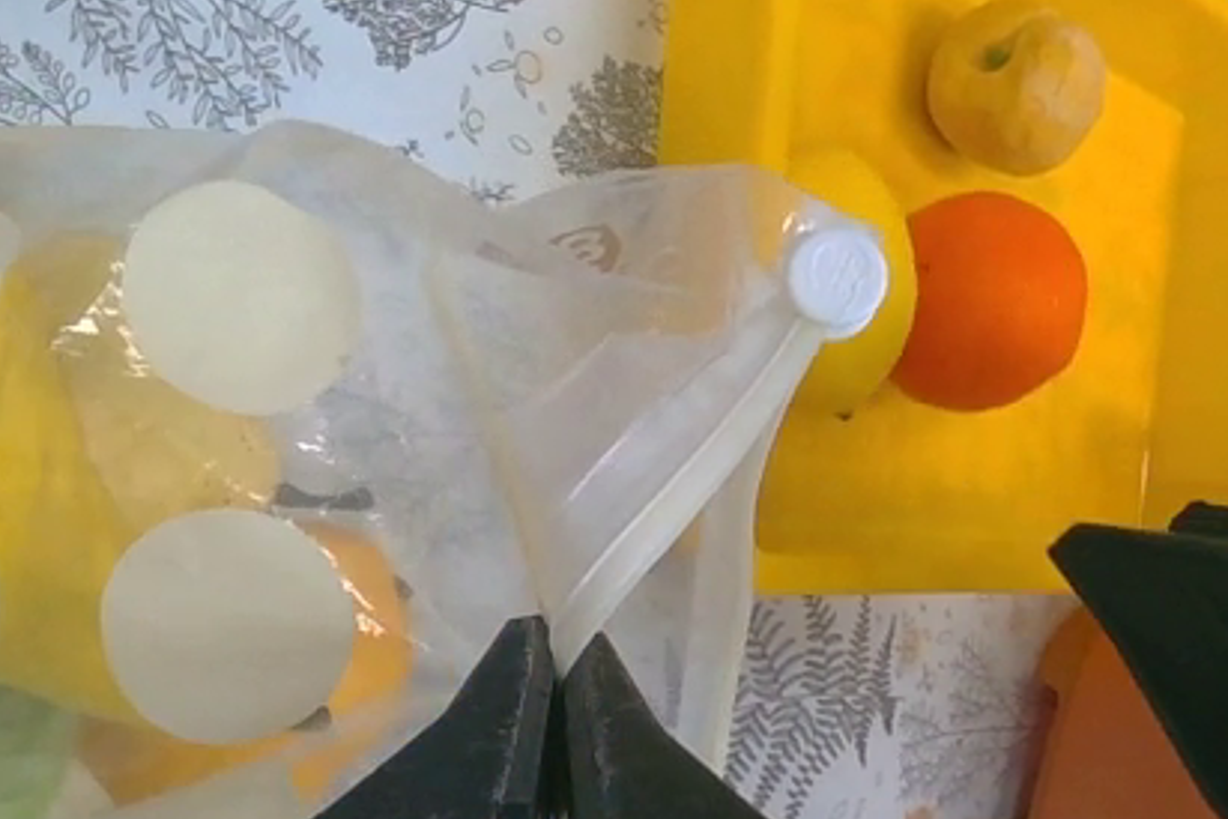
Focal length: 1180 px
[request] Quick one: depth of the lemon-like fruit at (1014, 94)?
[reply] 0.412 m.
[request] Set the gripper width for the lemon-like fruit at (1014, 94): how wide is it?
[reply] 0.063 m.
